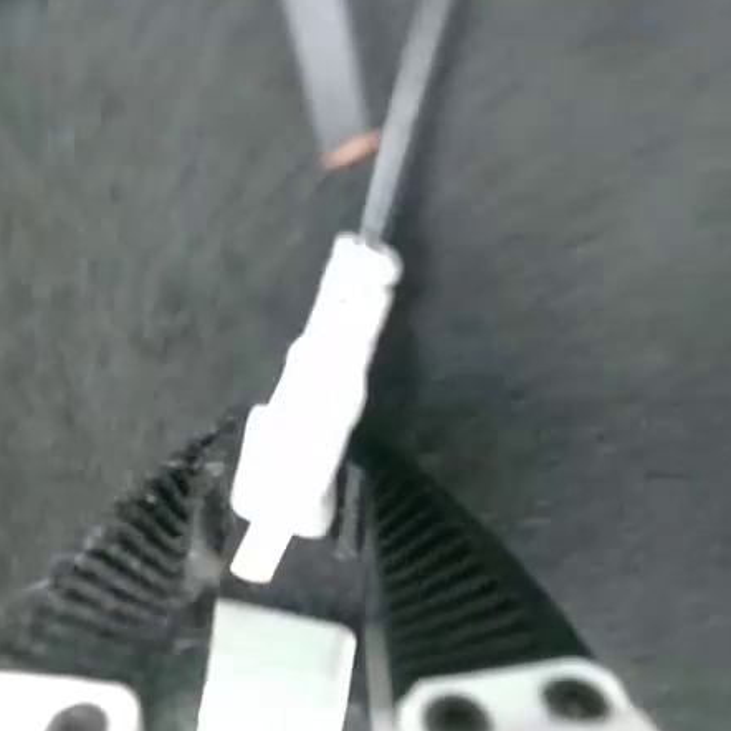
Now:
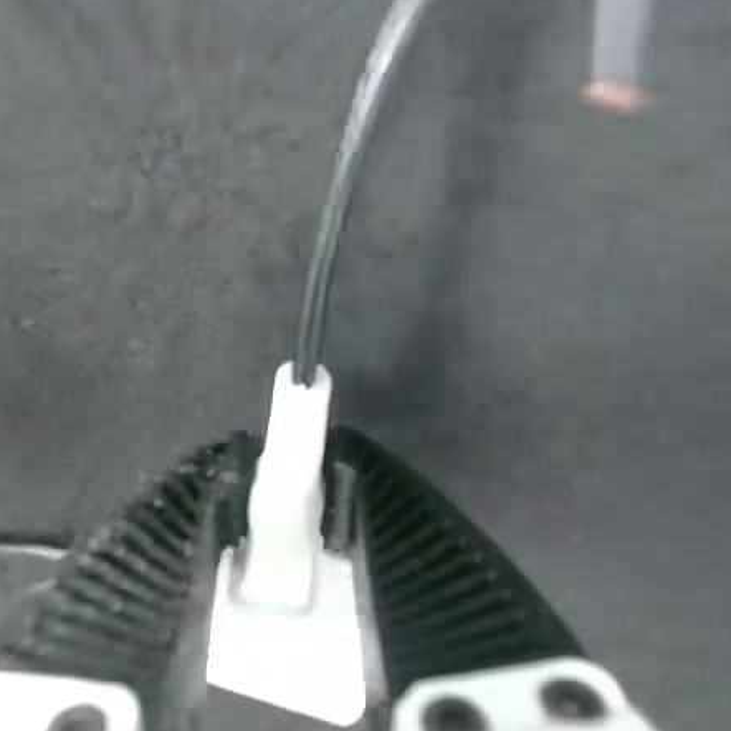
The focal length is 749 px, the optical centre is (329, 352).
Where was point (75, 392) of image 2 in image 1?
out of view
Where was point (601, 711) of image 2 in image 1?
on the gripper
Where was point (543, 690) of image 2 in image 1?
on the gripper
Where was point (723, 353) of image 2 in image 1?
[667, 384]
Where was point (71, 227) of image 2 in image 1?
out of view
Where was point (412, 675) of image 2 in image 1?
on the gripper
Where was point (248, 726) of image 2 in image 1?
out of view
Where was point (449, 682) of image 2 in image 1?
on the gripper
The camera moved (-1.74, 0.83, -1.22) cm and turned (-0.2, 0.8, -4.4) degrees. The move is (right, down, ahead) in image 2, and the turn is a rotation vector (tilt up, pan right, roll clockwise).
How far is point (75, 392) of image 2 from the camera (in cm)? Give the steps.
Same point in image 1: out of view, so can't triangulate
Depth by eye ≈ 14.4 cm
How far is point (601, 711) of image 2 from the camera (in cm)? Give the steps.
Same point in image 1: it moves with the camera, so can't triangulate
Depth by eye ≈ 7.6 cm
